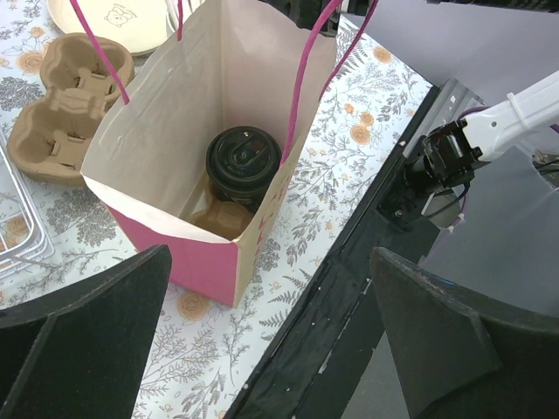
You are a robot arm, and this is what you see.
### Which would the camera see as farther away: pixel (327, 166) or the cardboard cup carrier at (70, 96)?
pixel (327, 166)

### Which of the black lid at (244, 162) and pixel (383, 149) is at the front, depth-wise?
black lid at (244, 162)

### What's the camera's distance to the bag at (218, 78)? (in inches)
14.9

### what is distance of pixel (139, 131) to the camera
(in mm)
280

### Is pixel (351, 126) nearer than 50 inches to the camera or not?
yes

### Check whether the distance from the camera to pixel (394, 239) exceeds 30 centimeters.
yes

